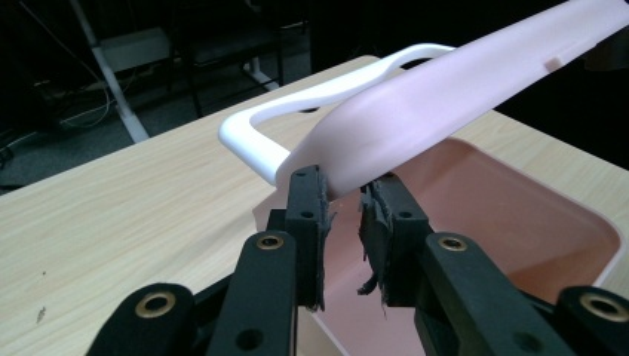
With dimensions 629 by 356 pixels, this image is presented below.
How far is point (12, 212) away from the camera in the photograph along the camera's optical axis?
408mm

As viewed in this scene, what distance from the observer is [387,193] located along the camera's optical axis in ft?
0.287

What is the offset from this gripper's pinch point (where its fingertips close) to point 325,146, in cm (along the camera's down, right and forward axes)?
(-1.7, -0.6, -1.5)

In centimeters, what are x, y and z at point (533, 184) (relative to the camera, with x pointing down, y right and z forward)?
(0.5, 18.3, 26.8)

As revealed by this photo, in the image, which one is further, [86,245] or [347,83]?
[86,245]

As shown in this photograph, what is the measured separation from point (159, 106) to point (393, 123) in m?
1.932

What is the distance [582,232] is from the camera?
0.824ft

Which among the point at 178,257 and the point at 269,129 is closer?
the point at 178,257

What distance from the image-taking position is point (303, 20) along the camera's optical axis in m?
2.615

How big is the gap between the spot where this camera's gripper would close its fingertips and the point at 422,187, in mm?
249

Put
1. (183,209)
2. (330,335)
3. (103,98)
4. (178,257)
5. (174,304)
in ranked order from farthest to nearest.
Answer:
(103,98) > (183,209) > (178,257) > (330,335) > (174,304)

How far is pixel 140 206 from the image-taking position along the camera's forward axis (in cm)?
41.5

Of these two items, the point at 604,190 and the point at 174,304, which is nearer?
the point at 174,304

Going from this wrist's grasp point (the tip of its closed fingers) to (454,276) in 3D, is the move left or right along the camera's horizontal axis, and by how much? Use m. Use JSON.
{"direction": "right", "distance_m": 0.017}

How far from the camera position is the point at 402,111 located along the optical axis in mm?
90

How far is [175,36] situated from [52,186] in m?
0.922

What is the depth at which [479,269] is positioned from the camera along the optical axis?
0.062 metres

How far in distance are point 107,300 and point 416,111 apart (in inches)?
14.34

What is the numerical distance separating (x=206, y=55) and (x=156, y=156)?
2.958 ft

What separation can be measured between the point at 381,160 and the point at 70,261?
1.334 ft

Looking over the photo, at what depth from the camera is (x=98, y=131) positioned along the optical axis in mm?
1592

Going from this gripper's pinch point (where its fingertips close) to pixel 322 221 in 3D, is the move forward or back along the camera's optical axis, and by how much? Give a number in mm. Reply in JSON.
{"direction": "back", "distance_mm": 32}

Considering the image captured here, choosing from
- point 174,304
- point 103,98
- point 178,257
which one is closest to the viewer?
point 174,304

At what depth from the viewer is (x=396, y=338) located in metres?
0.297

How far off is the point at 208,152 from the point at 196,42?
38.06 inches

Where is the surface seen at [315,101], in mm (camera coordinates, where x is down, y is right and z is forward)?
(-45, 0, 189)

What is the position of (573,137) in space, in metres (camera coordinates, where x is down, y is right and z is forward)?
(-0.093, 0.589, 0.725)
